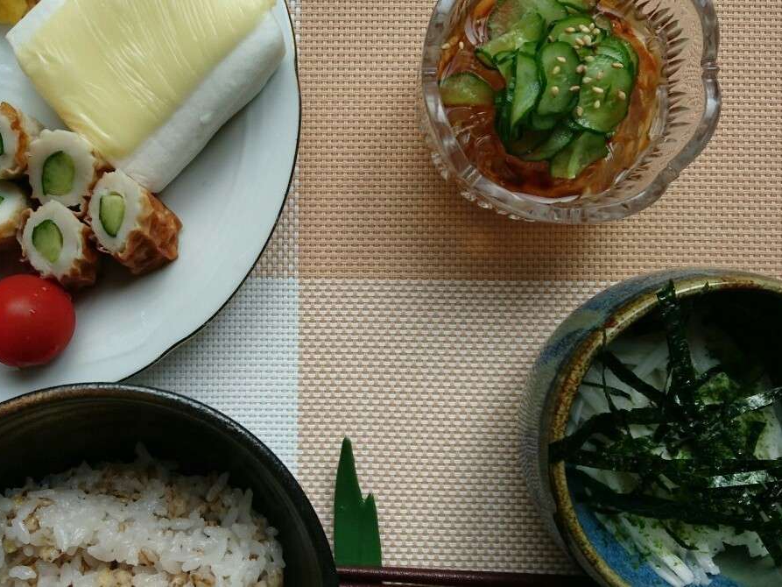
For the shredded nori strip near (x=677, y=346) and the green leaf garnish near (x=355, y=516), whose distance to the camera is larger? -> the green leaf garnish
How far back from the lens is the sliced cucumber near (x=604, y=95)? A rough figure will do. Say it as you would aloud. -> thirty-one centimetres
Find the depth of the point at (x=311, y=37). A rough figure will do. Say it as you would aloud. -> thirty-five centimetres
For this image, determine the depth of the chikuwa roll near (x=132, y=223). A rough figure will do. Say it as you would aloud. -> thirty-two centimetres
Okay, the point at (x=414, y=299) versus the point at (x=654, y=495): which one's closer to the camera? -> the point at (x=654, y=495)
Work out how far the point at (x=65, y=74) is from the camera's viewpoint. A rough figure will do. Say it as you would aloud. -> thirty-three centimetres
Estimate, in the real 3D scene, the distance from the sliced cucumber near (x=604, y=95) to the chikuwa roll near (x=132, y=223). A rough figure will do. Say it as you would aloud. -> fourteen centimetres
